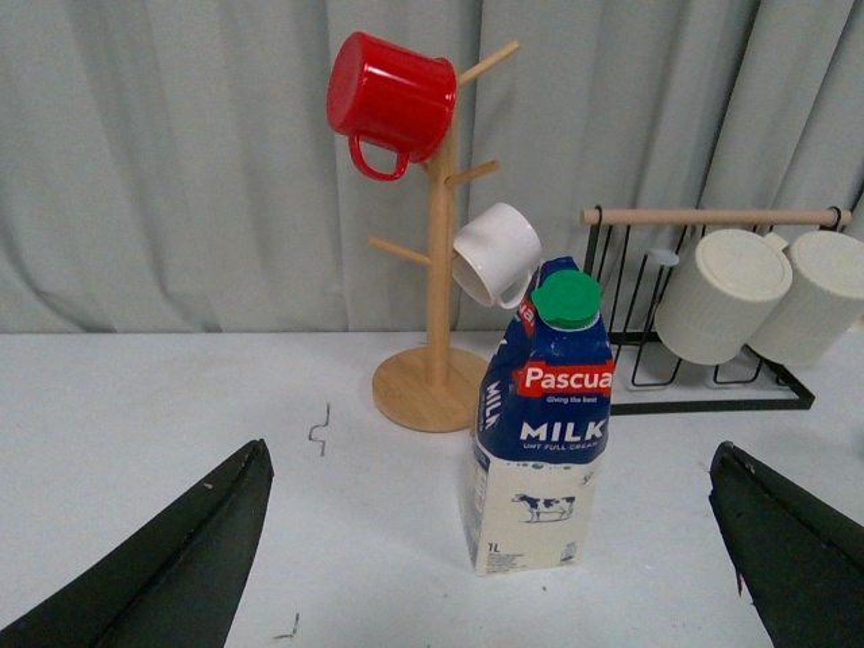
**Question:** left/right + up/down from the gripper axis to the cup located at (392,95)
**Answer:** left by 3.4 cm / up by 2.9 cm

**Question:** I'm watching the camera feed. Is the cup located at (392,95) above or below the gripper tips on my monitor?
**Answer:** above

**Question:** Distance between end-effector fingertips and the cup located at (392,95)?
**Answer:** ~30.0 cm

